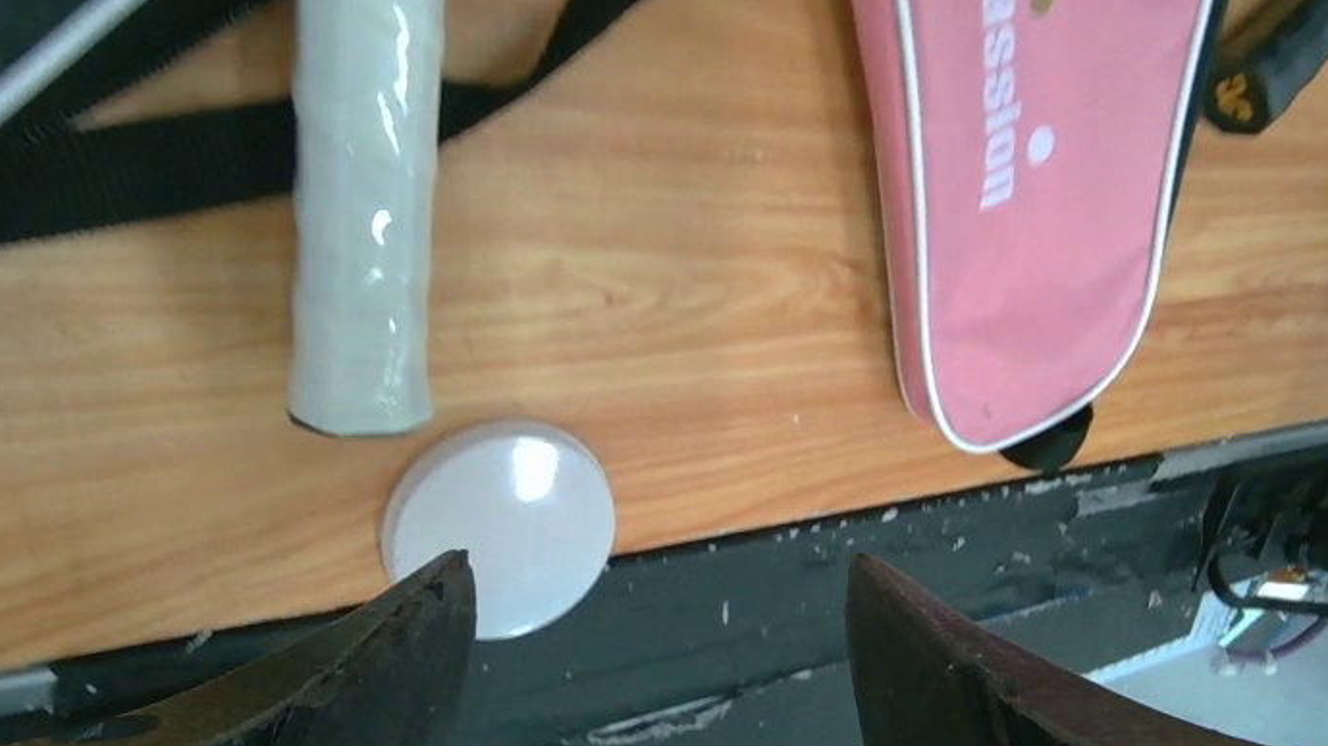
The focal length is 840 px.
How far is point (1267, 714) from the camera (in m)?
0.555
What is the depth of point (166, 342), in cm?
18.0
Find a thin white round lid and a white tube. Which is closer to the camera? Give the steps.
Thin white round lid: pixel (500, 494), depth ≈ 22.5 cm
White tube: pixel (371, 37), depth ≈ 14.6 cm
Depths: 14.6 < 22.5
Closer: white tube
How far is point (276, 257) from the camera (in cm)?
18.2
